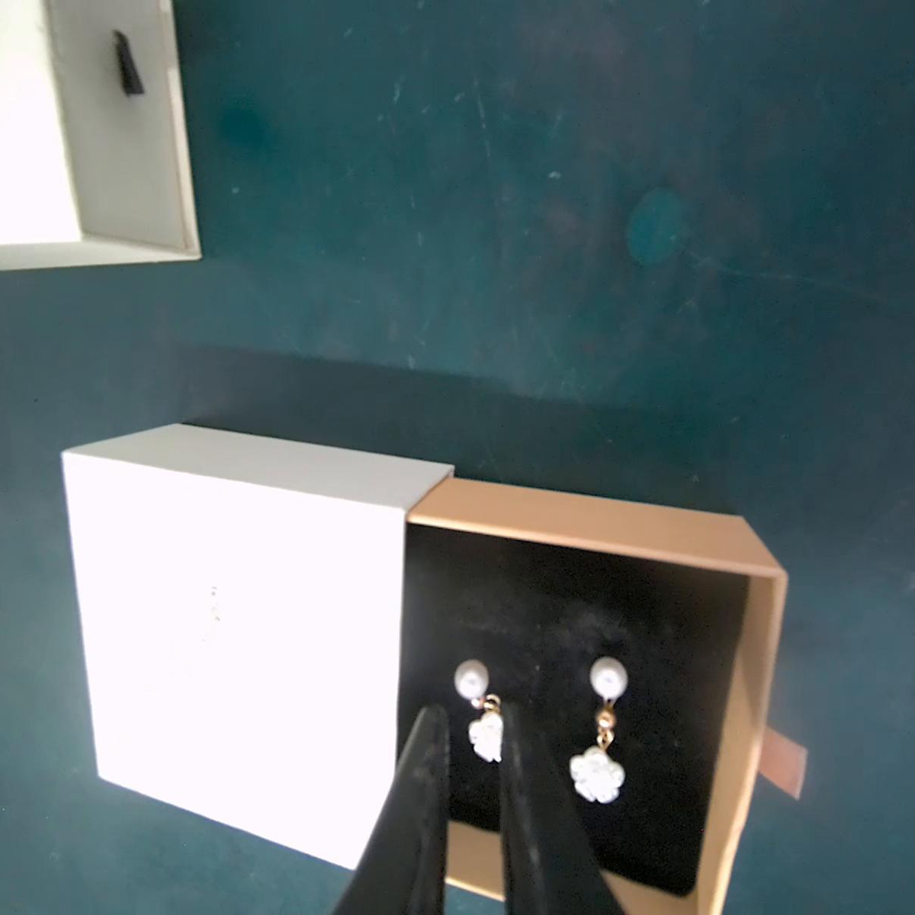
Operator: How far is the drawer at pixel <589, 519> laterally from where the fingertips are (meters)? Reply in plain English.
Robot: 0.030 metres to the right, more or less.
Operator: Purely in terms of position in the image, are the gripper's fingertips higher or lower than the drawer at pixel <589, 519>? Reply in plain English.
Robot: In the image, the gripper's fingertips appear lower than the drawer at pixel <589, 519>.
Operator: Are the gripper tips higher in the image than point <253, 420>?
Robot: No.
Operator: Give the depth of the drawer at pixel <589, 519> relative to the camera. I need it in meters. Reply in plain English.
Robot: About 0.119 metres from the camera.
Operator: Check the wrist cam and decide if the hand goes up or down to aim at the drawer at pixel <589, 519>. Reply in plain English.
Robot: Shift up.
